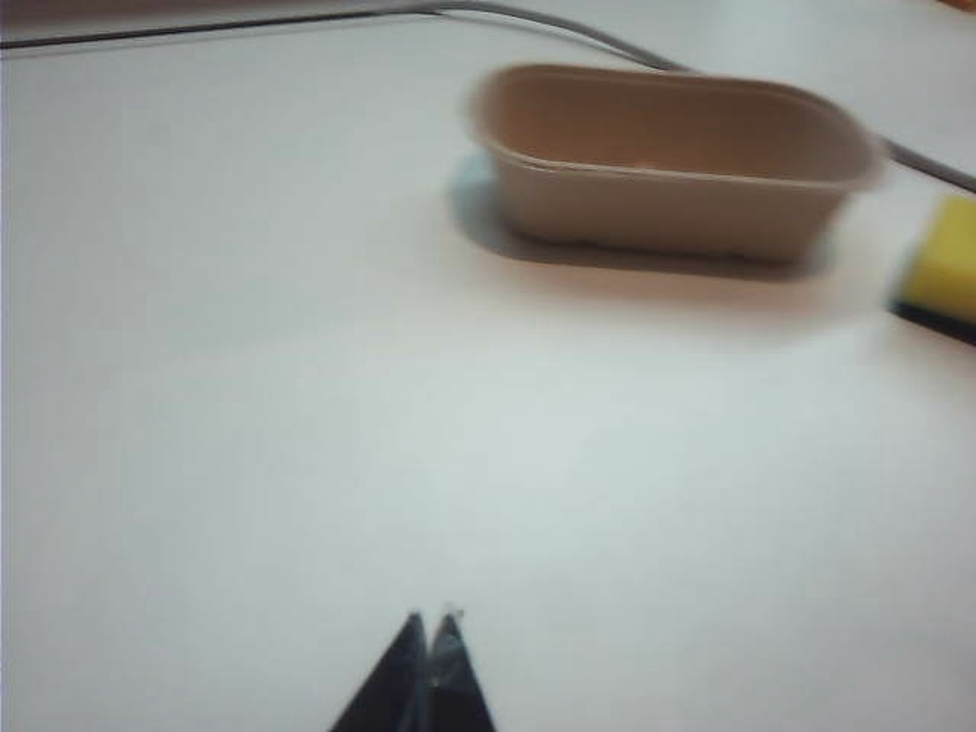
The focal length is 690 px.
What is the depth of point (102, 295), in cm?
27.9
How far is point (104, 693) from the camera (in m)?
0.173
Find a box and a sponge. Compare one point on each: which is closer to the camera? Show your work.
Box: at (673, 159), depth: about 37.0 cm
Sponge: at (946, 263), depth: about 28.5 cm
Comparison: 28.5 < 37.0
Answer: sponge
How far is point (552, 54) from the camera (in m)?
0.496
